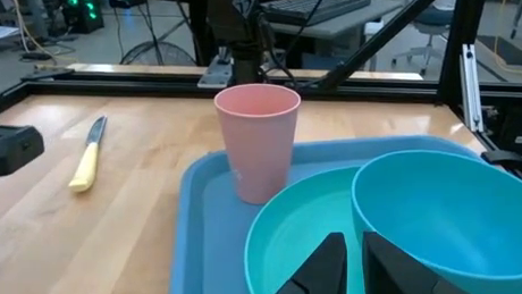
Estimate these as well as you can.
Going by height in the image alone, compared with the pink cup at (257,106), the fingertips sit lower.
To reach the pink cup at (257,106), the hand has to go left.
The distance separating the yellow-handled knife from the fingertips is 40 cm.
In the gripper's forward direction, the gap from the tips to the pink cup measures 29 cm.
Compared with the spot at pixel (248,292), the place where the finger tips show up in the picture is higher.
